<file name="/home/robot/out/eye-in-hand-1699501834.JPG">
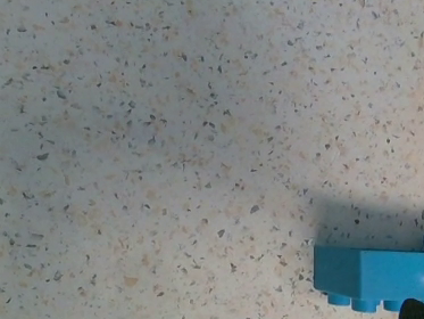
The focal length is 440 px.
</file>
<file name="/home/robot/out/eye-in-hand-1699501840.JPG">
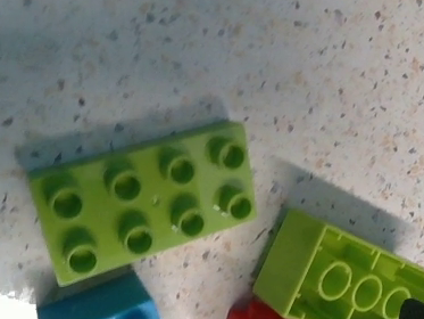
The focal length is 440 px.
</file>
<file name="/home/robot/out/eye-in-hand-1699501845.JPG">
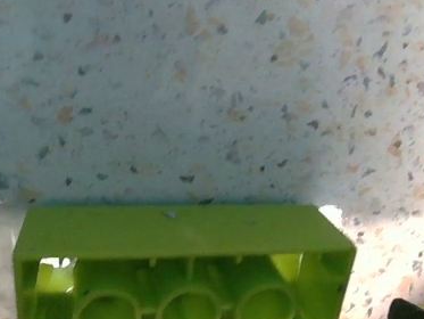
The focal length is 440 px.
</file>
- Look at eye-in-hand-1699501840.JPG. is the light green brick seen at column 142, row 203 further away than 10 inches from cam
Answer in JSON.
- {"answer": false}
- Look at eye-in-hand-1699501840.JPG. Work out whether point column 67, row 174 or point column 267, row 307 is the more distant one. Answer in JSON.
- {"answer": "point column 267, row 307"}
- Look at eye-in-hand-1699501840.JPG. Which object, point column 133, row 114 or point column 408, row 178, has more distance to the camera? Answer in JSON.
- {"answer": "point column 408, row 178"}
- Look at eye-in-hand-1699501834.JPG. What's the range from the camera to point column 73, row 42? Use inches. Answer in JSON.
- {"answer_in": 7.0}
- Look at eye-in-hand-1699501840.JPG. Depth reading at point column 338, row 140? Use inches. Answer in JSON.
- {"answer_in": 6.4}
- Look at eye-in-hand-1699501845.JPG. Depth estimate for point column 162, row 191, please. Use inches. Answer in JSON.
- {"answer_in": 3.9}
